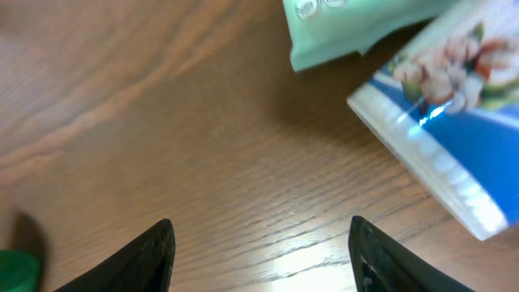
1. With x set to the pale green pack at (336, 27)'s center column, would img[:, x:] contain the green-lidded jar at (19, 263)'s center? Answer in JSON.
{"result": "no"}
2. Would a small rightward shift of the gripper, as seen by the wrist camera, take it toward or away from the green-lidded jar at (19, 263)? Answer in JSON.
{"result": "away from"}
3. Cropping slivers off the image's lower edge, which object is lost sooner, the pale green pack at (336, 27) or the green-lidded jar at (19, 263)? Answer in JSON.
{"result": "the green-lidded jar"}
